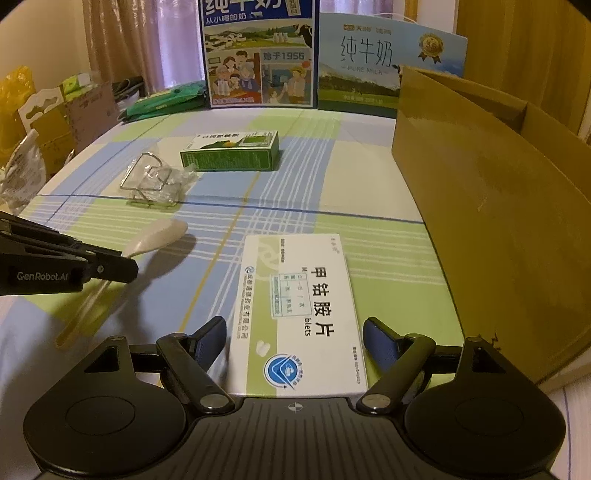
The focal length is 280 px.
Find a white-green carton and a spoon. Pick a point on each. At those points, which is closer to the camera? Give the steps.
White-green carton: at (296, 342), depth: about 12.8 cm
Spoon: at (163, 232), depth: about 20.4 cm
Comparison: 12.8 < 20.4
Answer: white-green carton
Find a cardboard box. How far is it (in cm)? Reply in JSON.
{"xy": [497, 177], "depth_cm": 12.4}
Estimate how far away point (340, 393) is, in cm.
11.0
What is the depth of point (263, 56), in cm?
41.4
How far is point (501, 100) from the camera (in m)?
0.255
